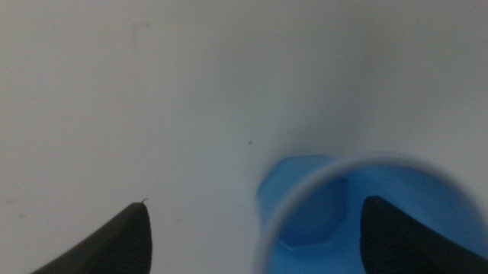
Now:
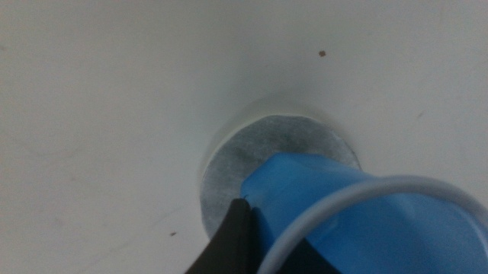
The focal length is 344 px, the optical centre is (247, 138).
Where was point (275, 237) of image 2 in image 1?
on the gripper
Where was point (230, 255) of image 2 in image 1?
on the gripper
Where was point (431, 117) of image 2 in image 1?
out of view
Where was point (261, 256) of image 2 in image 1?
on the gripper
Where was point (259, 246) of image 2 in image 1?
on the gripper
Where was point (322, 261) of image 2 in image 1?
on the gripper
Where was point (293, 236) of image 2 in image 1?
on the gripper
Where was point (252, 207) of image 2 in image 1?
on the gripper
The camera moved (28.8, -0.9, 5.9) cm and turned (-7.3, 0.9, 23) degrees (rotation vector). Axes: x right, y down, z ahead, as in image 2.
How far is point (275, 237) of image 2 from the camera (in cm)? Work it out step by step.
Same point in image 1: it moves with the camera, so can't triangulate
Depth ≈ 8.8 cm
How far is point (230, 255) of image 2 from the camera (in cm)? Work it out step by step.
Same point in image 1: it moves with the camera, so can't triangulate
Depth ≈ 8.0 cm
